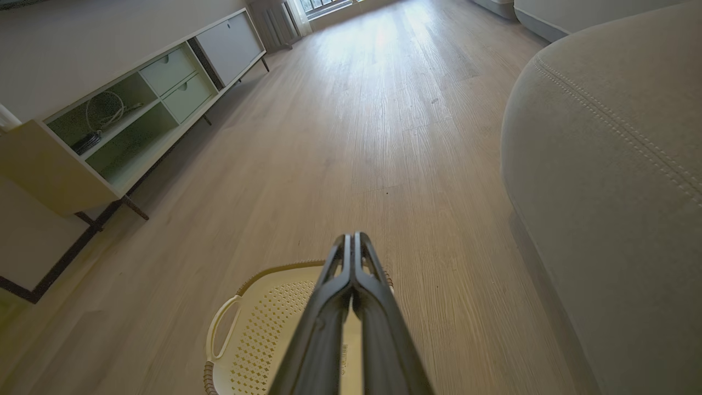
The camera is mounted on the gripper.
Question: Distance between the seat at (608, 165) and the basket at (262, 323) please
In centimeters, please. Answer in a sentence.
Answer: In the real scene, the seat at (608, 165) and the basket at (262, 323) are separated by 55.7 centimeters, point to point.

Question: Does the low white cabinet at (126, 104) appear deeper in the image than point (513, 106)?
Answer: Yes

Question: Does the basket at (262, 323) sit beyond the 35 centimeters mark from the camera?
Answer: Yes

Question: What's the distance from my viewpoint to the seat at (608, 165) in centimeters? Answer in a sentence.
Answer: In camera coordinates, the seat at (608, 165) has a depth of 24.1 centimeters.

